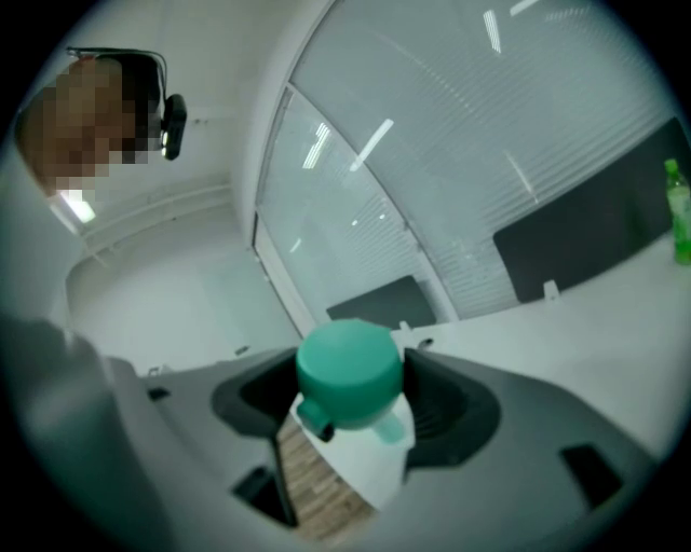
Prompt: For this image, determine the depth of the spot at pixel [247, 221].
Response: The spot at pixel [247, 221] sits about 80.7 in away.

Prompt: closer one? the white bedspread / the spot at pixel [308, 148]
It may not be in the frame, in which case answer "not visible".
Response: not visible

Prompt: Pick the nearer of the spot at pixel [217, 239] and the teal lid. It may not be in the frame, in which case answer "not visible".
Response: The teal lid, it seems.

